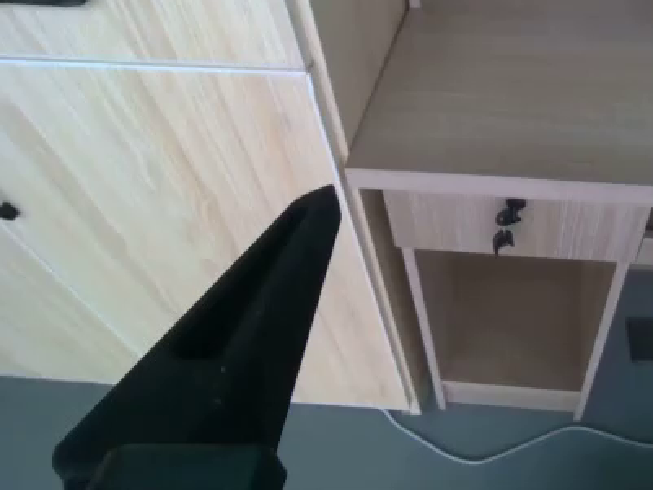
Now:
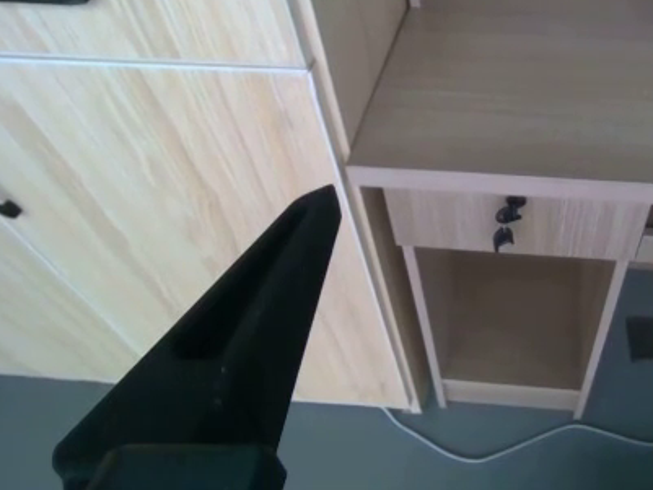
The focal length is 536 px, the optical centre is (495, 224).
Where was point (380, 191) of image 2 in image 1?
[379, 193]
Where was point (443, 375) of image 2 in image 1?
[443, 376]
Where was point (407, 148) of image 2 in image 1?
[407, 150]
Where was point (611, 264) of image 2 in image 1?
[612, 266]
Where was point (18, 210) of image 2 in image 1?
[15, 213]
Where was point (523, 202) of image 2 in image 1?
[523, 204]
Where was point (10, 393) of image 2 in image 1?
[9, 394]
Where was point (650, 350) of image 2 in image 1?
[651, 352]
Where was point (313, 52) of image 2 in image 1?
[312, 55]
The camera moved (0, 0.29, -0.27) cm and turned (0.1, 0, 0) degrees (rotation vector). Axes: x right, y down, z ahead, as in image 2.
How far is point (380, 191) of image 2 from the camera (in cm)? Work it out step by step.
Same point in image 1: (379, 193)
Lens distortion: small
With the camera's turn undone = (379, 193) rotated by (-0.1, 0, 0) degrees = (379, 194)
Disparity in y = 194 - 191 = 3 px, too small to triangulate
Depth ≈ 59.5 cm
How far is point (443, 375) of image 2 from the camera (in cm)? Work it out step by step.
Same point in image 1: (443, 376)
Lens distortion: small
With the camera's turn undone = (443, 376) rotated by (-0.1, 0, 0) degrees = (443, 377)
Disparity in y = 377 - 375 = 2 px, too small to triangulate
Depth ≈ 92.3 cm
